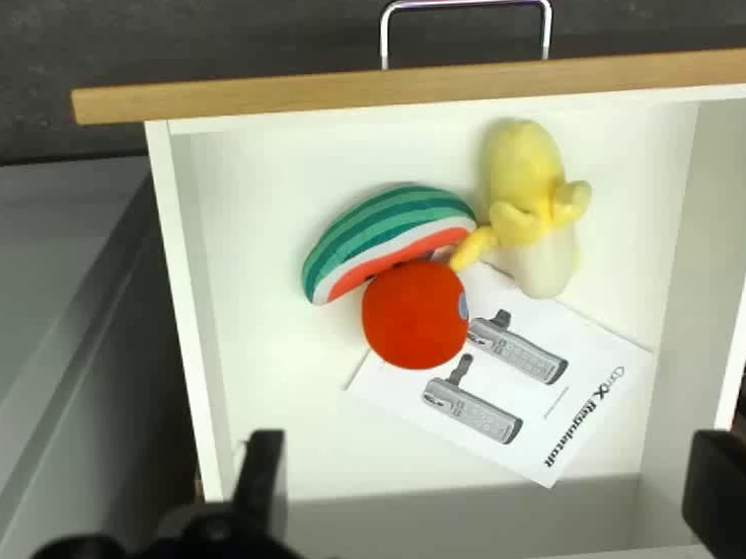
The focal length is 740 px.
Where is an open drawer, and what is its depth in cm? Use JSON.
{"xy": [255, 399], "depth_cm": 62.5}
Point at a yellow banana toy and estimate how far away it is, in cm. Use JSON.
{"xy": [529, 208], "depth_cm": 51.0}
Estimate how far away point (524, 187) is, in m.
0.506
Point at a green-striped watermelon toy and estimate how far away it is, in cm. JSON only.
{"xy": [387, 237], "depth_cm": 51.2}
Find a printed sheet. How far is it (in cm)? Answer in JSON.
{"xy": [509, 373], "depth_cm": 62.5}
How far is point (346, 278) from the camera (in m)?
0.531
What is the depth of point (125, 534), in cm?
72.4
